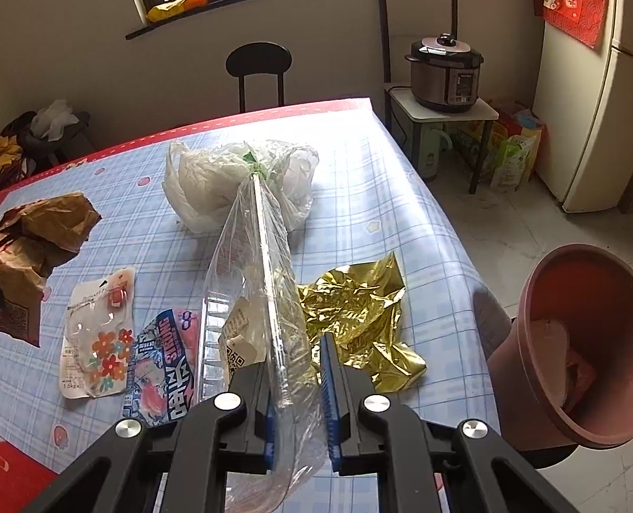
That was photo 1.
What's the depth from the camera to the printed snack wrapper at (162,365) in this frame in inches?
10.1
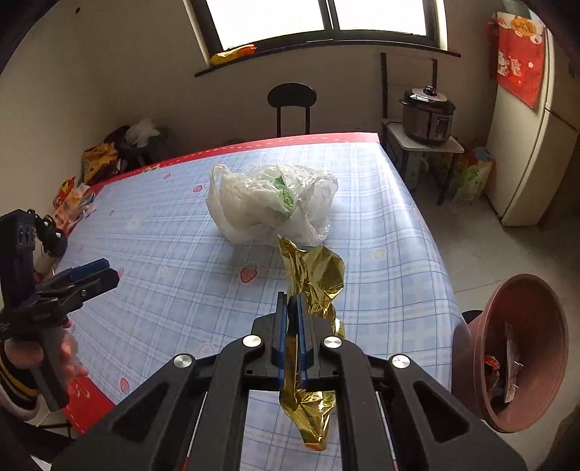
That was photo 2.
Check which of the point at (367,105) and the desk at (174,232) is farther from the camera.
point at (367,105)
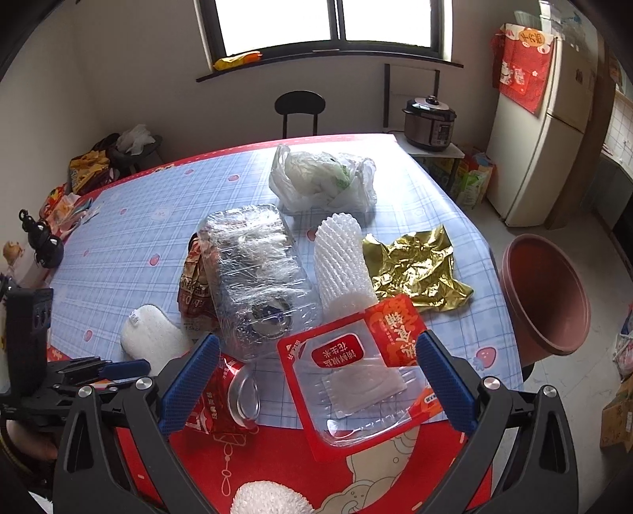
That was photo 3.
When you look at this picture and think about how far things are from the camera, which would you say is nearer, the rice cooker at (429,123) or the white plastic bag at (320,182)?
white plastic bag
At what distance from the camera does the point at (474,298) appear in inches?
9.7
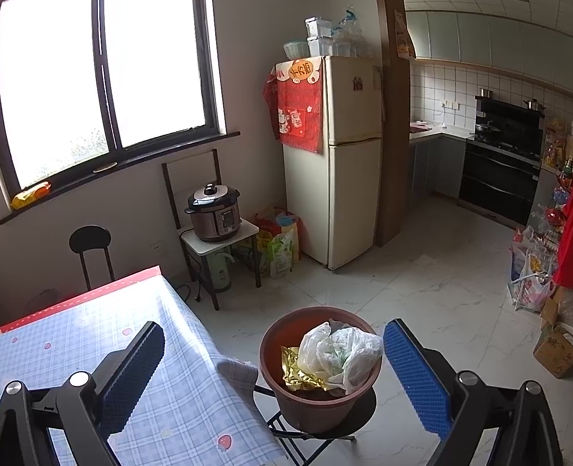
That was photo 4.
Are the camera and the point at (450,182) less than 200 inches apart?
yes
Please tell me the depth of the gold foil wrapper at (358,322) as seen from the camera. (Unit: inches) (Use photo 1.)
10.4
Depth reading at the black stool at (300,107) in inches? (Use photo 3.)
36.5
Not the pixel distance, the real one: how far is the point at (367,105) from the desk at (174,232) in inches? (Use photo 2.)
50.4
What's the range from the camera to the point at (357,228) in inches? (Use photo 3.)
11.3
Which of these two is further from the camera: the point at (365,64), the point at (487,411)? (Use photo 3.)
point at (365,64)
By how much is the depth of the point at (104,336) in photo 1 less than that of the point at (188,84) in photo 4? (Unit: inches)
47.8
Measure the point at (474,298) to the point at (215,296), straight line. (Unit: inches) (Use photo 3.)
11.7
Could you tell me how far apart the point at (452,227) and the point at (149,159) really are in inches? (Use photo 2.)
78.7
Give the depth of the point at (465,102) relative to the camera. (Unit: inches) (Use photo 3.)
44.8
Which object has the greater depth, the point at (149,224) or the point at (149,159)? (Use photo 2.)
point at (149,159)
